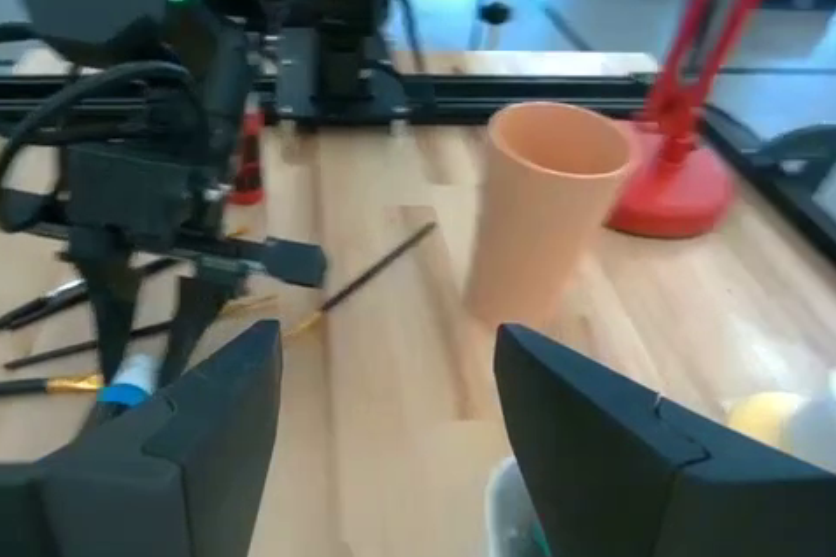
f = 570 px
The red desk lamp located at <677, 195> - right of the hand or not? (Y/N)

Y

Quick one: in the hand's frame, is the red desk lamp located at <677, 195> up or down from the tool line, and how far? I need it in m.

Shift 0.045 m down.

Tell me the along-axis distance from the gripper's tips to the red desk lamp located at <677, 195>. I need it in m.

0.347 m in the pointing direction.

